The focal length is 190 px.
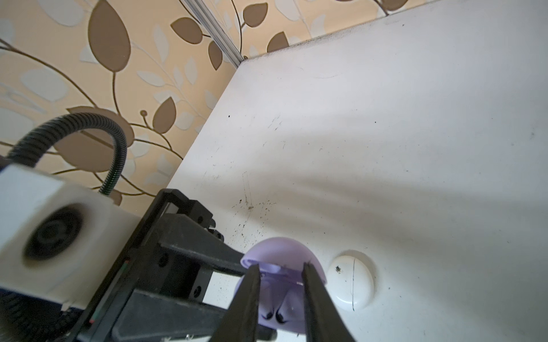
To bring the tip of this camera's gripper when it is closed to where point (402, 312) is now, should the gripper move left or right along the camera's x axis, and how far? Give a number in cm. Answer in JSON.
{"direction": "right", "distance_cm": 12.0}

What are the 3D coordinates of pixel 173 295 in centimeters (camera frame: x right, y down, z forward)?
(-7.7, 8.7, 13.7)

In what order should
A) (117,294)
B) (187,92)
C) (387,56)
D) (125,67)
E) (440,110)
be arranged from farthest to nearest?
1. (187,92)
2. (125,67)
3. (387,56)
4. (440,110)
5. (117,294)

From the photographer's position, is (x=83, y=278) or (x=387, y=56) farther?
(x=387, y=56)

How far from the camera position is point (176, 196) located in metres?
0.150

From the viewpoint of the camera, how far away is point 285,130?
403 millimetres

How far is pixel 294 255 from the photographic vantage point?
101 mm

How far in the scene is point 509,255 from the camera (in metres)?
0.169

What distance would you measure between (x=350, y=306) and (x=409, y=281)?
0.065m

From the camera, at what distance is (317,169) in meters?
0.316

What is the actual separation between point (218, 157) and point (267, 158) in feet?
0.541

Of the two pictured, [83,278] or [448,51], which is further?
[448,51]

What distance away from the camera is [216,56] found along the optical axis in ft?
2.277

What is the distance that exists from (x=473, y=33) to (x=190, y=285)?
46.8cm

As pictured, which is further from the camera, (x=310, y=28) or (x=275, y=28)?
(x=275, y=28)

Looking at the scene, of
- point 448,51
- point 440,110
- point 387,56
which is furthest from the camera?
point 387,56

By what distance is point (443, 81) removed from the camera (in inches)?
10.81

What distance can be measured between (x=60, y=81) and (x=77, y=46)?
85 millimetres

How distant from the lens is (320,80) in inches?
16.46

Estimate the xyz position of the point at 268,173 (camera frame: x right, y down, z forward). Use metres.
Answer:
(-0.023, 0.014, 0.369)

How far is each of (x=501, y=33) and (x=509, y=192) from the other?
226 millimetres

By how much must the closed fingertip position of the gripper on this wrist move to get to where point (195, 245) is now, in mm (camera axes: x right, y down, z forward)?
(-52, -4, 25)

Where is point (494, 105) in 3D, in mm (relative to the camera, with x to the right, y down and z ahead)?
(253, -67, 228)

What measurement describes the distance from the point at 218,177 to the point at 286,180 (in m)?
0.190

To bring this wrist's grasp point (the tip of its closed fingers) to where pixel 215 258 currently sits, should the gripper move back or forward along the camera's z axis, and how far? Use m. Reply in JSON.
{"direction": "forward", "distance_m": 0.023}

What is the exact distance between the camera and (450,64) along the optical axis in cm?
28.0

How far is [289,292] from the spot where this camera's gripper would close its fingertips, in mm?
13
